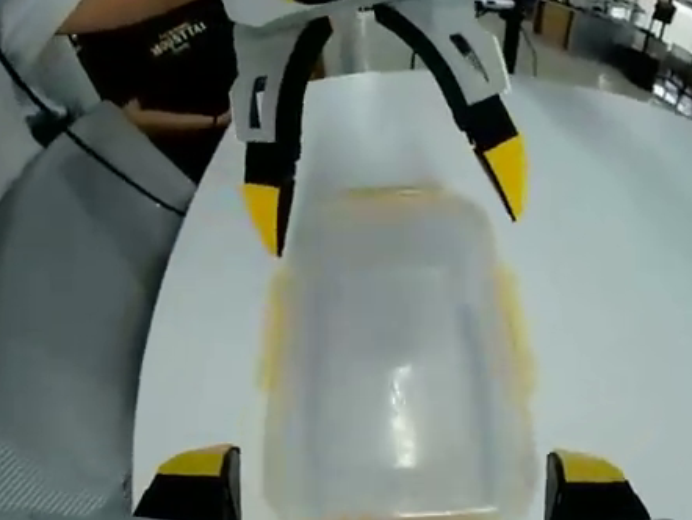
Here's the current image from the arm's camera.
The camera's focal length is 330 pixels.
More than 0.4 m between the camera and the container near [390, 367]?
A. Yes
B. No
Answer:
B
